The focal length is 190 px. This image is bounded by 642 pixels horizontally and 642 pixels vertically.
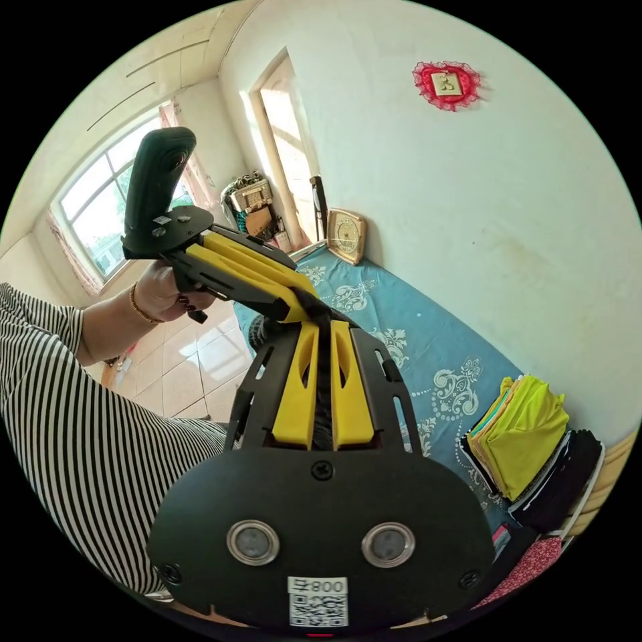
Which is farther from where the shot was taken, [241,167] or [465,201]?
[241,167]

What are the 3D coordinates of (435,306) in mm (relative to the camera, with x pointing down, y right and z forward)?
(-107, 630, 941)

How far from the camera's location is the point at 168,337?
221.0cm

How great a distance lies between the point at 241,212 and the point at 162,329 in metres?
2.231

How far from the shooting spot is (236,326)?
1985 mm

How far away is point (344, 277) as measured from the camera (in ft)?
4.122

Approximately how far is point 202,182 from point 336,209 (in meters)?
2.612

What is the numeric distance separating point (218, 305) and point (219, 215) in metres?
1.608

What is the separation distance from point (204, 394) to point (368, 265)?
1842 mm

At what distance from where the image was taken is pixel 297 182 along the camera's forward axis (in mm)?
1677

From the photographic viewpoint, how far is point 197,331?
6.911 ft

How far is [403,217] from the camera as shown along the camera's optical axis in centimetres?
84.4

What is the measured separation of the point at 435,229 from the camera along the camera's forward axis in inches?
28.37

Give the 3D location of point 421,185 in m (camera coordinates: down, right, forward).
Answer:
(-0.633, 0.447, 0.637)

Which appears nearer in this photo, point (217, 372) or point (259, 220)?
point (217, 372)

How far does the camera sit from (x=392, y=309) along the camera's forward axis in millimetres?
995

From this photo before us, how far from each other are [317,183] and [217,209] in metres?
2.223

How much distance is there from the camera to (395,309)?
3.261 ft

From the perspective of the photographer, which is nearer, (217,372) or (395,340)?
(395,340)

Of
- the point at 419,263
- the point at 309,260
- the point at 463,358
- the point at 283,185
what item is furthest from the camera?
the point at 283,185

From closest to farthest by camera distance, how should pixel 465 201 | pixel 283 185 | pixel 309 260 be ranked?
pixel 465 201
pixel 309 260
pixel 283 185

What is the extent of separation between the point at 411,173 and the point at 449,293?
24.80 inches

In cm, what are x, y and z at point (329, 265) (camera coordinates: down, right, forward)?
(-46.2, 4.8, 138.6)
